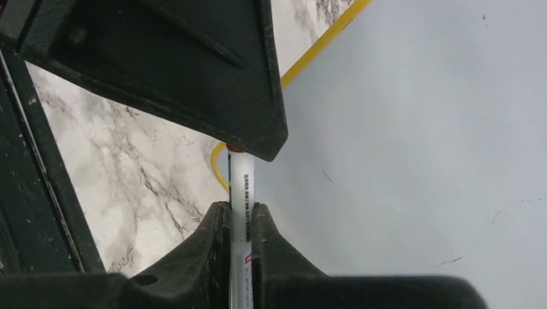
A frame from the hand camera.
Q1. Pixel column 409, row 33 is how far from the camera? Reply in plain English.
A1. 6.8 inches.

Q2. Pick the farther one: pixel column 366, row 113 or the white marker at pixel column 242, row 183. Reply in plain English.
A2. Pixel column 366, row 113 is further.

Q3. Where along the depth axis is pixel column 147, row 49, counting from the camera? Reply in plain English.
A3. Maybe 3.5 inches.

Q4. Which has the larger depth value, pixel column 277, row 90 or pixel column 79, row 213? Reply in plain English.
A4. Probably pixel column 79, row 213.

